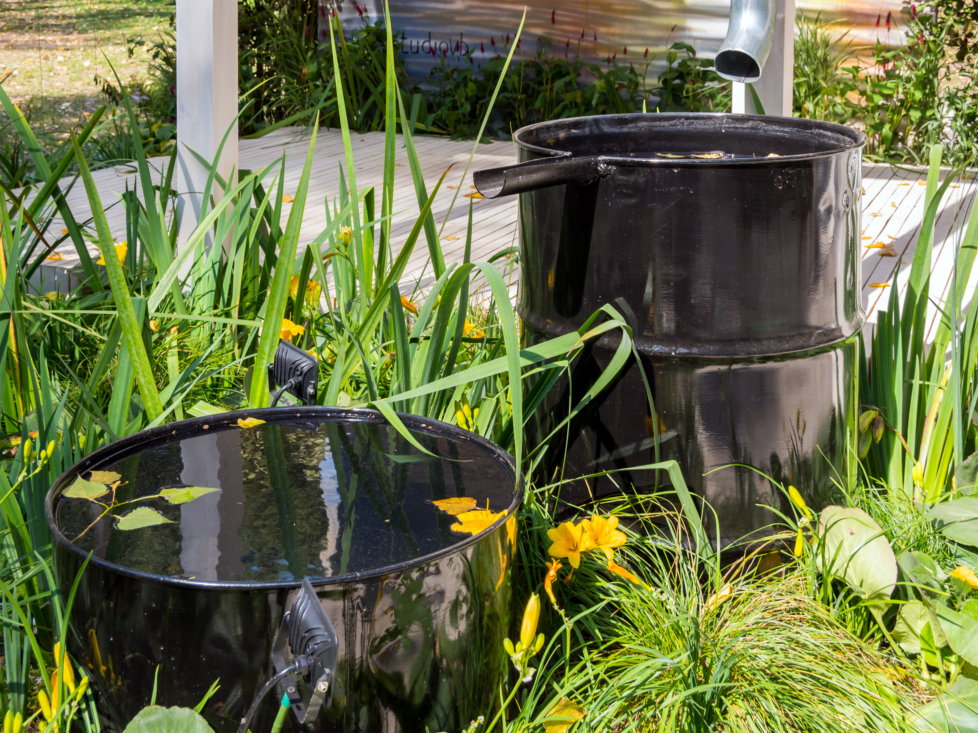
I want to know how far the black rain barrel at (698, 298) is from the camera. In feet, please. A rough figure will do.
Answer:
Approximately 7 feet.
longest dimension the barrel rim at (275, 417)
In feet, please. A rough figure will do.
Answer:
Approximately 2 feet.
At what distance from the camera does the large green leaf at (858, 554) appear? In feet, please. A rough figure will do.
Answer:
Approximately 7 feet.
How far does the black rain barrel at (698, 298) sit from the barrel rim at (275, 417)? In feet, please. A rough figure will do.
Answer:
Approximately 2 feet.
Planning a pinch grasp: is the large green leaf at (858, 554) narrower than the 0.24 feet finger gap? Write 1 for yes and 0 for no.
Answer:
0
